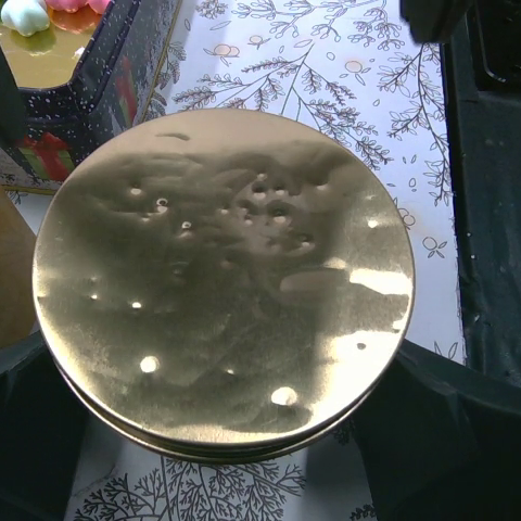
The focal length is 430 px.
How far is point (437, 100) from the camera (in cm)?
20.9
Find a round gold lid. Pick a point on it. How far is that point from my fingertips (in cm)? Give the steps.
Where the fingertips would meet: at (219, 316), depth ≈ 14.9 cm
Round gold lid: at (224, 274), depth ≈ 8.7 cm
Ahead = object depth − fingertip depth = 8.7 − 14.9 = -6.2 cm
Right of the fingertips ≈ 0.1 cm
Down from the fingertips ≈ -1.6 cm
Straight-line distance = √(ahead² + right² + down²) = √((-6.2)² + 0.1² + (-1.6)²) = 6.4 cm
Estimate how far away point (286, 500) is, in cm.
12.8
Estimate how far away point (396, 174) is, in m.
0.187
